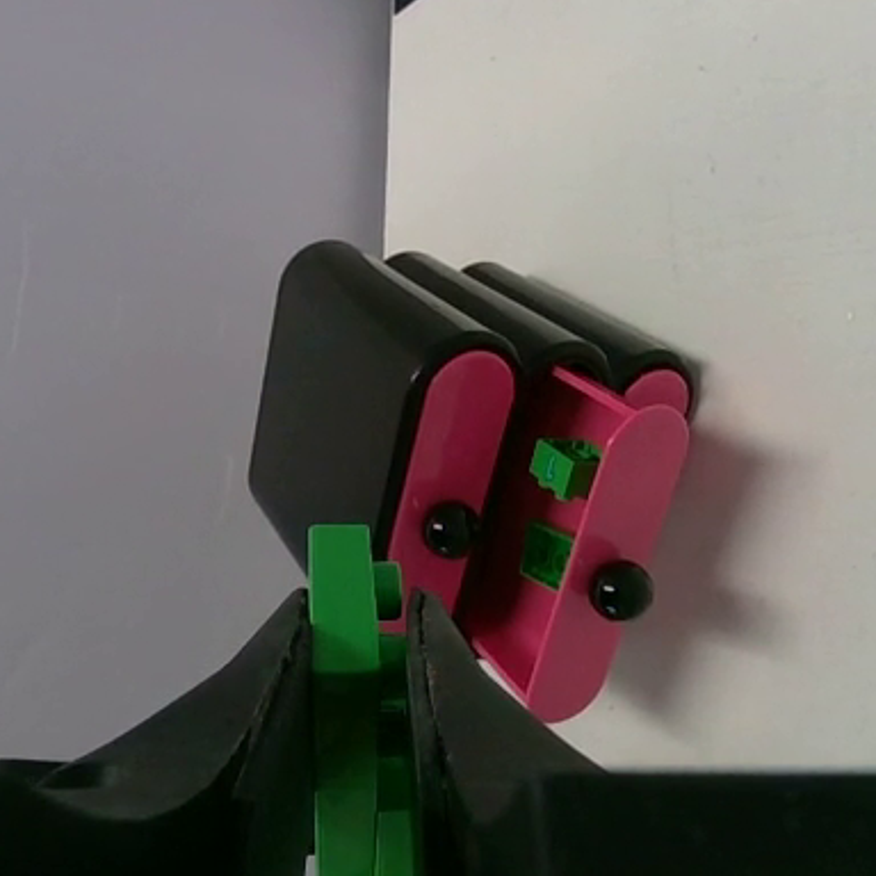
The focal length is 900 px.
Looking at the gripper camera image, is the round black knob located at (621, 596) wider than 6.5 cm?
(A) Yes
(B) No

B

With the round black knob as the fixed target, is the green lego located at (566, 464) moved down or up in the image?
(A) up
(B) down

B

